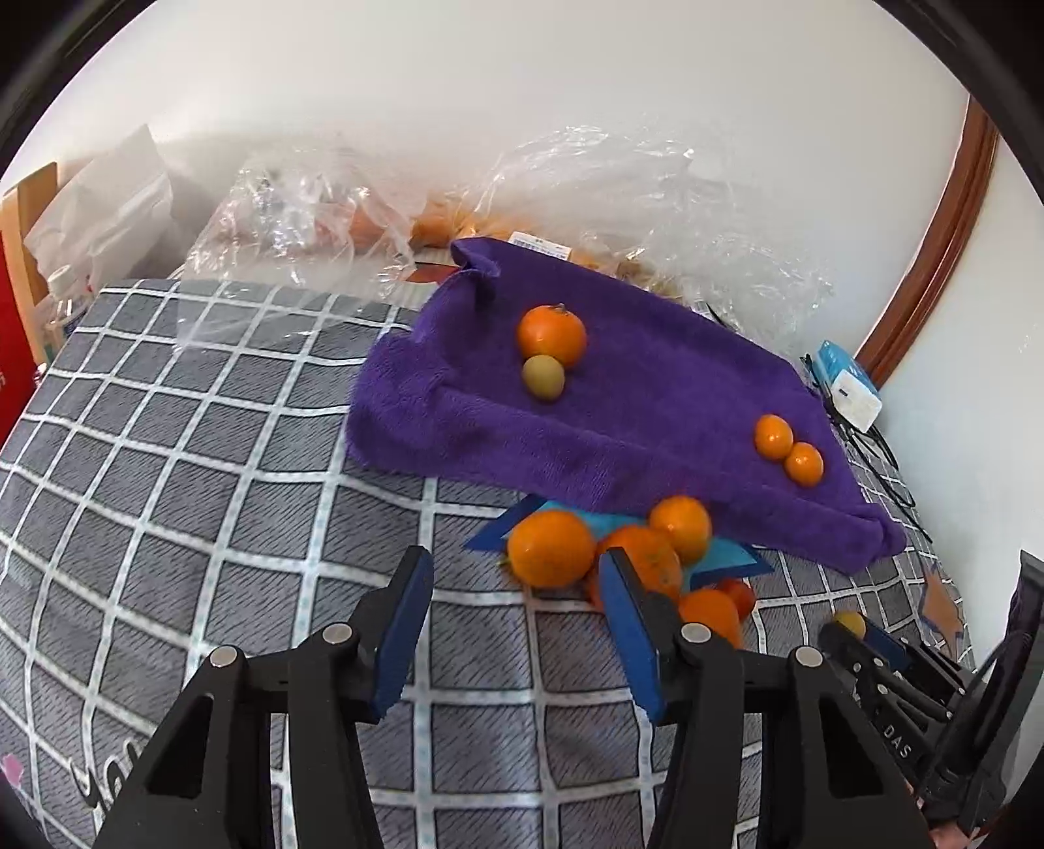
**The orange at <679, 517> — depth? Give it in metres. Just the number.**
0.165

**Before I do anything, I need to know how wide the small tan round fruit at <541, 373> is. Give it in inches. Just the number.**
0.9

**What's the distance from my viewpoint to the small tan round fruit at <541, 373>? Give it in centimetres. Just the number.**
21.1

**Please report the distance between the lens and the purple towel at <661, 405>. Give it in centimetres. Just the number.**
25.7

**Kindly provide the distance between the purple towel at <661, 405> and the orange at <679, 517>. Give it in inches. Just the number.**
4.4

